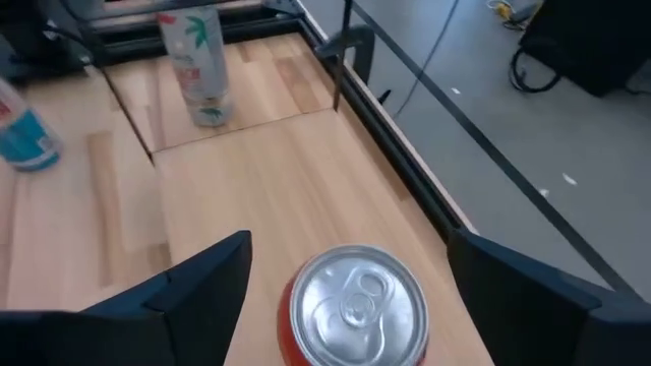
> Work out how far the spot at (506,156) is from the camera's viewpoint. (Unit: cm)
In this image, the depth of the spot at (506,156) is roughly 160.6 centimeters.
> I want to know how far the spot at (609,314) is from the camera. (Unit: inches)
From the lens, the spot at (609,314) is about 2.2 inches away.
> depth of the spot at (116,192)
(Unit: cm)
From the viewpoint of this photo, the spot at (116,192) is 34.7 centimeters away.
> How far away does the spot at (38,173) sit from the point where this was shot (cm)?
Measured from the camera, the spot at (38,173) is 35.5 centimeters away.
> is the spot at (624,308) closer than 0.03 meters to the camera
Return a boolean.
false
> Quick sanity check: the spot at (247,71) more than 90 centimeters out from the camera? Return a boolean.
false
